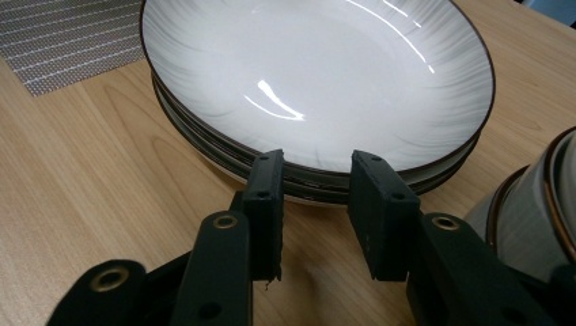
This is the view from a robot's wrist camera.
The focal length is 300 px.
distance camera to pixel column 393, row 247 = 3.0 inches.
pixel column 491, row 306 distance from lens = 1.9 inches.
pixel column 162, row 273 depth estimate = 2.5 inches.
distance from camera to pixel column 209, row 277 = 2.1 inches.
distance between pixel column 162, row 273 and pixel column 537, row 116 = 11.4 inches.
